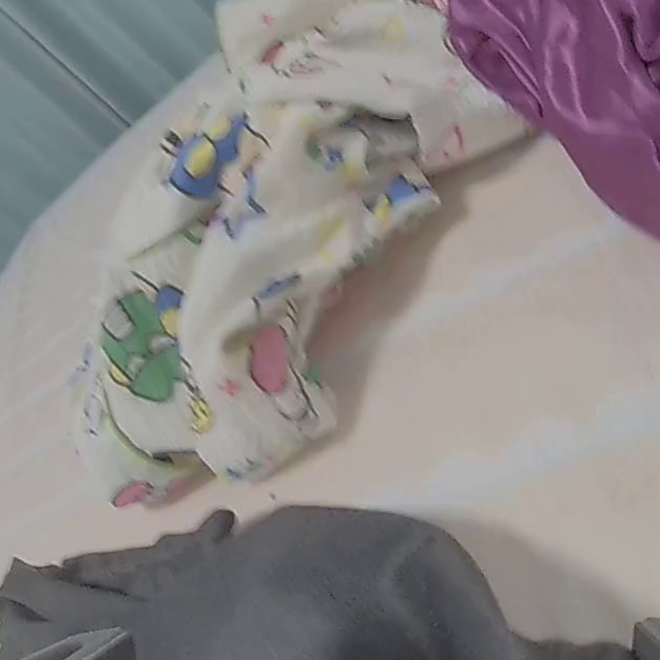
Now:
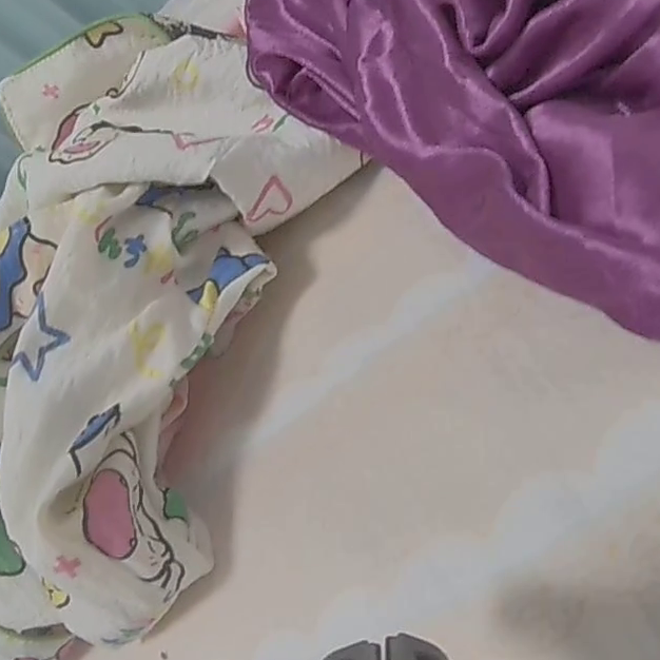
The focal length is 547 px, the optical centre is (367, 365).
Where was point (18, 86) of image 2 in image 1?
[237, 9]
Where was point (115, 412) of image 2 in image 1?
[295, 278]
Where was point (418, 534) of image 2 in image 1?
[527, 416]
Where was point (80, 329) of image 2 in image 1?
[277, 208]
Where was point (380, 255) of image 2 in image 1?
[528, 206]
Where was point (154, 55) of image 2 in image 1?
[365, 7]
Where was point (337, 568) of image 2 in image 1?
[452, 437]
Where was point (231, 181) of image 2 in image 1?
[422, 121]
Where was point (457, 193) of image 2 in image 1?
[609, 159]
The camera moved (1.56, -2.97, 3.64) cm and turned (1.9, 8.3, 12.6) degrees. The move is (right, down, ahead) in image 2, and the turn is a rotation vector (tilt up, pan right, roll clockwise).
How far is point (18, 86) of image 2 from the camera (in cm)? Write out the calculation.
Same point in image 1: (237, 9)
Lens distortion: too large to triangulate
Depth by eye: about 20.6 cm
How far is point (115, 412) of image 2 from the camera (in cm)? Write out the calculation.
Same point in image 1: (295, 278)
Lens distortion: too large to triangulate
Depth by eye: about 15.4 cm
